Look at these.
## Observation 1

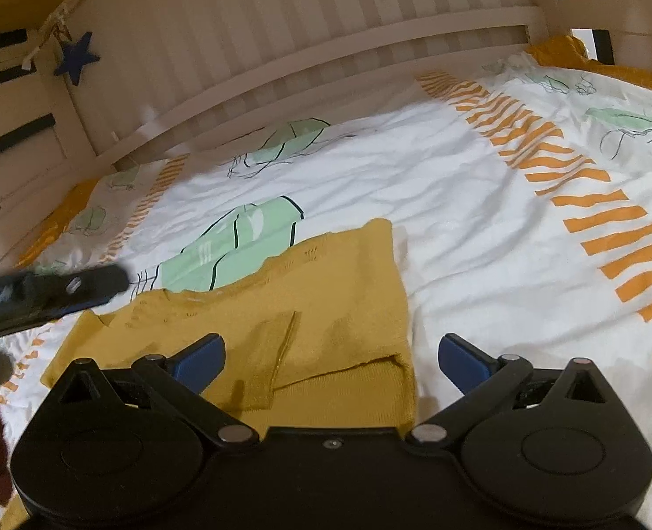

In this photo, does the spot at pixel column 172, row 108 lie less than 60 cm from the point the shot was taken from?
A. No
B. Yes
A

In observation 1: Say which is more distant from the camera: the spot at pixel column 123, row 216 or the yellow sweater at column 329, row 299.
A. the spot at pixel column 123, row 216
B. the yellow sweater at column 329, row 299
A

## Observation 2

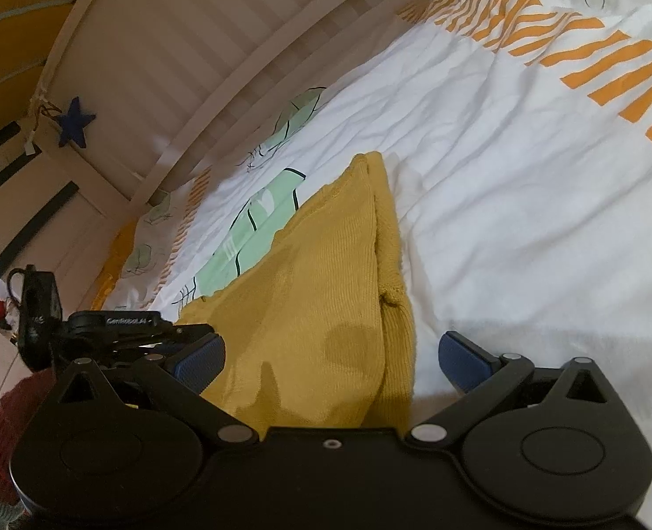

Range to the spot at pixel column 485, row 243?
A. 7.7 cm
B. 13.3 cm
B

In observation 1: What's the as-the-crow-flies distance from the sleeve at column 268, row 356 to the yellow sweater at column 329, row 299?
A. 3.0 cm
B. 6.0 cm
B

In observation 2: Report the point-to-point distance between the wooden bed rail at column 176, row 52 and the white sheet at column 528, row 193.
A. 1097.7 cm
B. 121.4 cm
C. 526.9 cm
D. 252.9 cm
B

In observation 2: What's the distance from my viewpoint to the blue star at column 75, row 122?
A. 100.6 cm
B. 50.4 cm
A

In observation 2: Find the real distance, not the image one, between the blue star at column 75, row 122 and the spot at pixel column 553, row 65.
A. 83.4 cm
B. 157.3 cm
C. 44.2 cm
B

